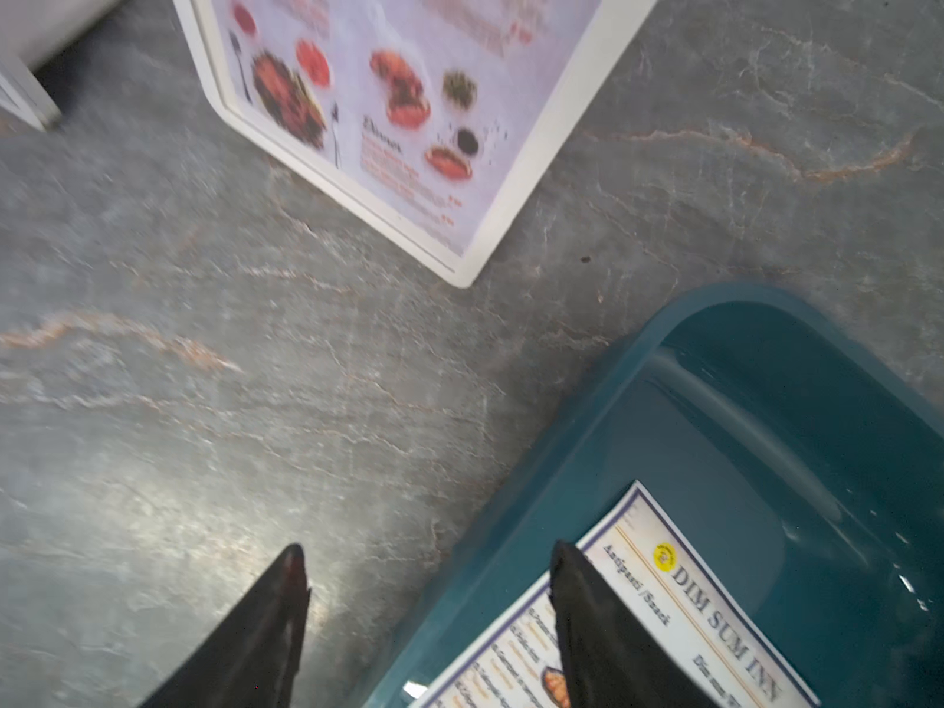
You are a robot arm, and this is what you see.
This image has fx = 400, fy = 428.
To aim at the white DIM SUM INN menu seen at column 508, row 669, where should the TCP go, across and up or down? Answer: Right 40 mm, down 136 mm.
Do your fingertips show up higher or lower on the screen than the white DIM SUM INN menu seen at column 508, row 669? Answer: Higher.
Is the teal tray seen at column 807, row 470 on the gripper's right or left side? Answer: Right.
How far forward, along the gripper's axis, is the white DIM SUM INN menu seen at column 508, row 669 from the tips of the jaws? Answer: Approximately 47 mm.
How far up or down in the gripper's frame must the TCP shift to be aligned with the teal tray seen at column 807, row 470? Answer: Down 64 mm.
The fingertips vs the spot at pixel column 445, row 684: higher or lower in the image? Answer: Higher.
